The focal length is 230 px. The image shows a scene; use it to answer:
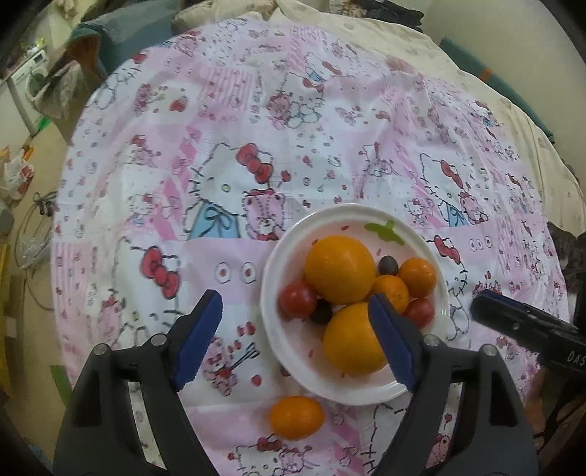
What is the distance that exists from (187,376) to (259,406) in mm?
126

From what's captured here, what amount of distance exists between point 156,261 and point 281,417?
162 millimetres

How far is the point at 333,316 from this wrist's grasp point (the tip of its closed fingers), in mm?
59

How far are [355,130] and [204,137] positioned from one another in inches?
8.34

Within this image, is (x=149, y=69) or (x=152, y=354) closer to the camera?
(x=152, y=354)

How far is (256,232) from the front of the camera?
0.692 feet

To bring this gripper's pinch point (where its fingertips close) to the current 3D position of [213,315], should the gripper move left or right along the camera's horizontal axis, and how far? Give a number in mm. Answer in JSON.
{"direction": "left", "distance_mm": 40}

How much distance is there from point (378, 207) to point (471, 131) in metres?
0.454

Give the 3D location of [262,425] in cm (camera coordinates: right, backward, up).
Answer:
(-2.7, -13.8, -16.0)

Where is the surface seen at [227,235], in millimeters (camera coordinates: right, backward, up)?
(-62, -201, -1)

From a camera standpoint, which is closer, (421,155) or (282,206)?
(282,206)

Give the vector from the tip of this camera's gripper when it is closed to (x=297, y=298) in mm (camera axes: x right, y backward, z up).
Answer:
(3, -42, -15)

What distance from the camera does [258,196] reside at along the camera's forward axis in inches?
9.01

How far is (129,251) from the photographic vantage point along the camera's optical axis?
0.517 feet

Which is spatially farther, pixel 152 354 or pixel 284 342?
pixel 284 342

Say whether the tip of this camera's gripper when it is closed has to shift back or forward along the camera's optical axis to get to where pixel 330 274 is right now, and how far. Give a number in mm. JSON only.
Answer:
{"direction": "forward", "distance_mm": 42}

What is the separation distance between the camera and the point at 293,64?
0.329 metres

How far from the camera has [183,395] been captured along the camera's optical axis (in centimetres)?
12.6

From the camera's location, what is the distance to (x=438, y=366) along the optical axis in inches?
2.15

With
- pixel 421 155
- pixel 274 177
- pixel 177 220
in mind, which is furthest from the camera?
pixel 421 155

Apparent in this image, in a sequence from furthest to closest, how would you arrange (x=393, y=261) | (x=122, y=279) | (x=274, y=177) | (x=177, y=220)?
(x=274, y=177)
(x=393, y=261)
(x=177, y=220)
(x=122, y=279)

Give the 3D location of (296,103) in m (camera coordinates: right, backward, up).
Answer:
(0.003, -0.312, 0.206)

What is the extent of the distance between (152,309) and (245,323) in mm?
79

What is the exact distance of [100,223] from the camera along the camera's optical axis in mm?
173

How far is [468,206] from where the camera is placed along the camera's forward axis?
11.00 inches

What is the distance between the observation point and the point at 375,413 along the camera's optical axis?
157 mm

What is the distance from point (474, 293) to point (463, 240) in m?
0.077
